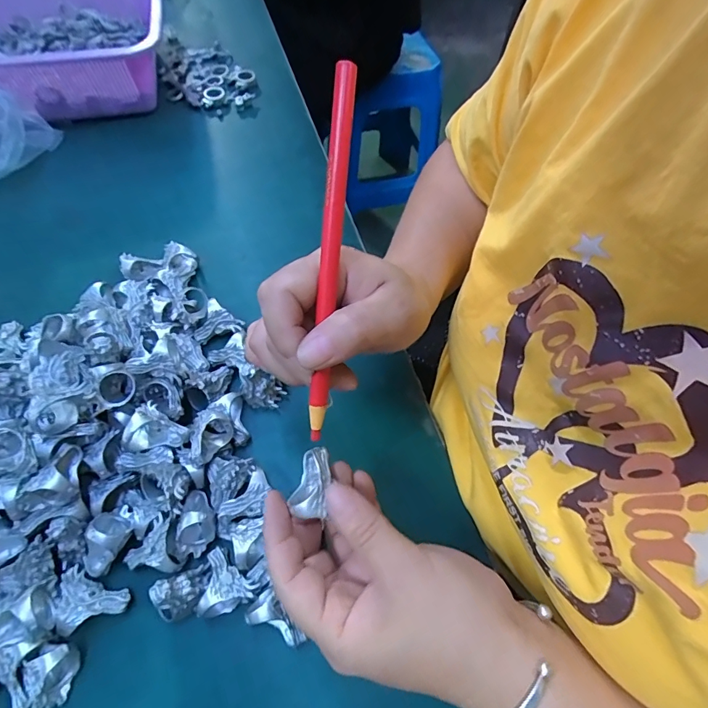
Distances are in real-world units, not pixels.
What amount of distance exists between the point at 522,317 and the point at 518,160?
0.256ft

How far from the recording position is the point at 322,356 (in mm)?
188

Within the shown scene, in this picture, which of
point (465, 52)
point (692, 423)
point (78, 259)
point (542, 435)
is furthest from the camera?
point (465, 52)

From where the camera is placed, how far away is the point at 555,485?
19.5 cm

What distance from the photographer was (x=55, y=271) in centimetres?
38.8

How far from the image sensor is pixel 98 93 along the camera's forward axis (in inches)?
17.54

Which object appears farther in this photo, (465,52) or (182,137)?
(465,52)

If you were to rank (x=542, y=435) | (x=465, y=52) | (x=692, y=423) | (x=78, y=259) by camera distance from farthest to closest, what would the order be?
1. (x=465, y=52)
2. (x=78, y=259)
3. (x=542, y=435)
4. (x=692, y=423)

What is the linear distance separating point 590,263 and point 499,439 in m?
0.100

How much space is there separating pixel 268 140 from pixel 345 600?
0.458m

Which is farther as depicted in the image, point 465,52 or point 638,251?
point 465,52

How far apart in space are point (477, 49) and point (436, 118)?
1006mm

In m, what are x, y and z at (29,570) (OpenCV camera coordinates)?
(-0.188, 0.126, 0.245)

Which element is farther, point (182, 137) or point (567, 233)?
point (182, 137)

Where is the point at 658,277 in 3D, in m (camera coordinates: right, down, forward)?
(0.111, -0.028, 0.151)

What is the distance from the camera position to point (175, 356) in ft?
1.018

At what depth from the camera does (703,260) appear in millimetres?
133

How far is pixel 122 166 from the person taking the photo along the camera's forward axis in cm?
45.1

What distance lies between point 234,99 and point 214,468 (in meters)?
0.437

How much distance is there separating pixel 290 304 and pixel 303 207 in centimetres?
26.9

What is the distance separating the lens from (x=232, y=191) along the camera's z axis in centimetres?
43.3

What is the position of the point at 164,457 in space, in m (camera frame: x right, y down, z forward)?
(-0.126, 0.069, 0.279)

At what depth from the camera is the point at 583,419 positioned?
0.186 m
